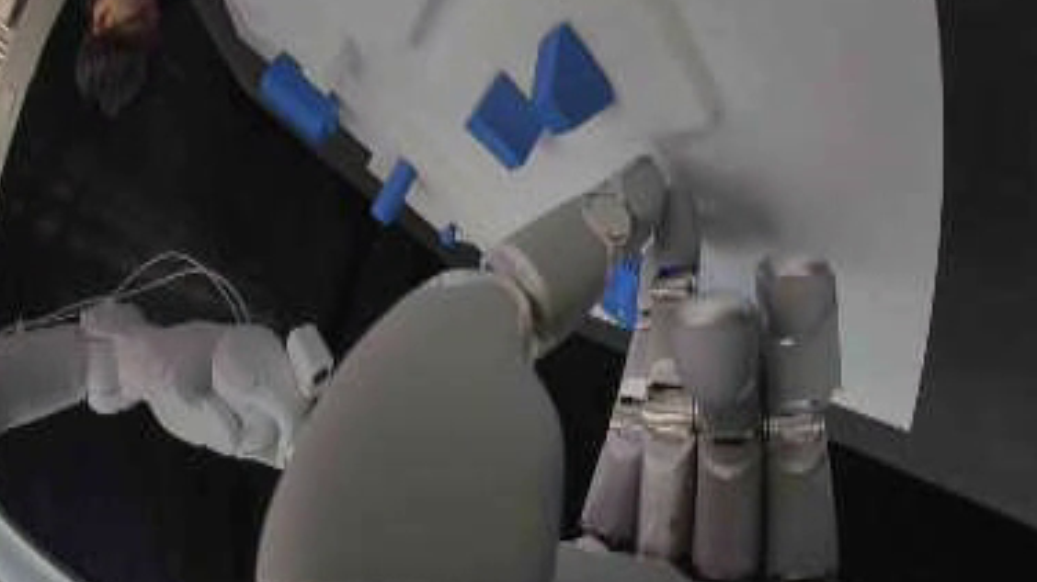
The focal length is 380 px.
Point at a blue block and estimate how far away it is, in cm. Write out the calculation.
Pixel: (572, 84)
Endpoints: (540, 48), (586, 117)
Size in pixels = sqrt((586 - 540)^2 + (117 - 48)^2) = 83 px
Physical size ≈ 1.8 cm
Distance = focal length * physical size / size in pixels = 380 * 1.8 / 83 = 8.2 cm
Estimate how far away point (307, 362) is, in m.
0.309
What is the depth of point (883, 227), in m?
0.078
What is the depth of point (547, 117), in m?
0.083
